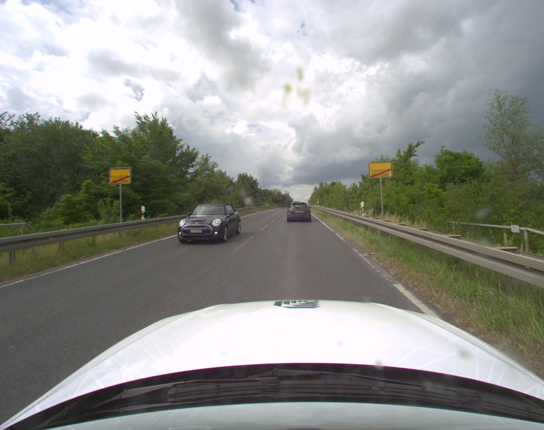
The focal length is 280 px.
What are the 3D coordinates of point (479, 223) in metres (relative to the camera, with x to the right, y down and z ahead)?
(5.03, 0.22, 6.29)

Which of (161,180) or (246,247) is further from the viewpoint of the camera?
(161,180)

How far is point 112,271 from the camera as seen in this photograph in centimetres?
654

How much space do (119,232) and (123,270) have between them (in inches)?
212

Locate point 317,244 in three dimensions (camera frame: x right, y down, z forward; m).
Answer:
(1.55, 0.97, 9.17)

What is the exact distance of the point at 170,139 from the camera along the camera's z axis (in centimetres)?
2467

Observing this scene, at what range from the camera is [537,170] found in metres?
13.1

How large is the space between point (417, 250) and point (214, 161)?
106 ft

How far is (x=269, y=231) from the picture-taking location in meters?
13.1

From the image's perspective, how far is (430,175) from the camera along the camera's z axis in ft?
45.6

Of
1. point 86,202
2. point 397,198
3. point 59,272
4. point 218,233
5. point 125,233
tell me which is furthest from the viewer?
point 86,202

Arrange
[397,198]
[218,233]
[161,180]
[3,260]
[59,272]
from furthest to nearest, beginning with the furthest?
[161,180] → [397,198] → [218,233] → [3,260] → [59,272]

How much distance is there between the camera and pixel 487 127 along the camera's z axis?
557 inches

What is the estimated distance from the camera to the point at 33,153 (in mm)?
17971

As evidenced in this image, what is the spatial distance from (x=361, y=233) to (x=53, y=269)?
887 cm

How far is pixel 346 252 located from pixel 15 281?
23.9 ft

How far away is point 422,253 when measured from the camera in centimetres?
573

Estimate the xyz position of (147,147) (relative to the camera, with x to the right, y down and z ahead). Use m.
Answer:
(-8.10, -4.42, 18.62)

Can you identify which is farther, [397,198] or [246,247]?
[397,198]

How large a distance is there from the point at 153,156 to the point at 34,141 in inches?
283

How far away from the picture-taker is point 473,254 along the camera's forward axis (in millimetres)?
3903

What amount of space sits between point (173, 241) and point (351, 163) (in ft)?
25.3

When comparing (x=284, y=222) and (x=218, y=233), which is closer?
(x=218, y=233)
